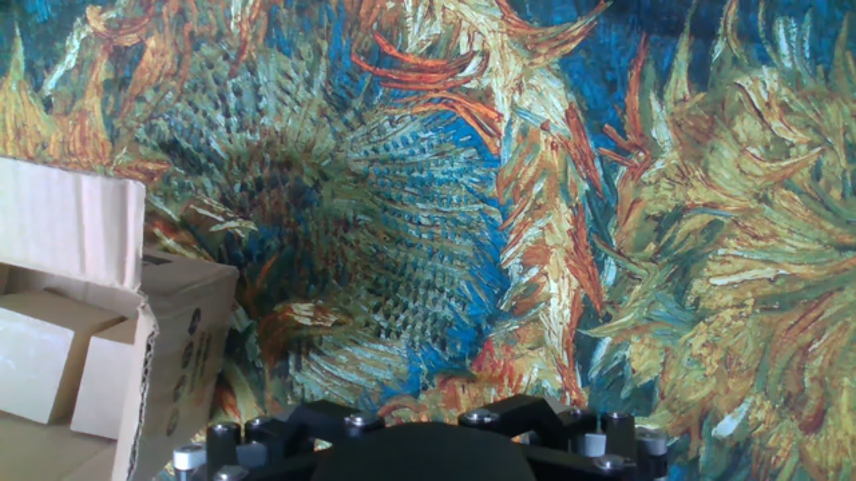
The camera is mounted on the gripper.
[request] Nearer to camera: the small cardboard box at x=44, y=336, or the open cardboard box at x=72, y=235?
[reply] The open cardboard box.
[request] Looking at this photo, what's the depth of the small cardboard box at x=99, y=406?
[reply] 353 mm.
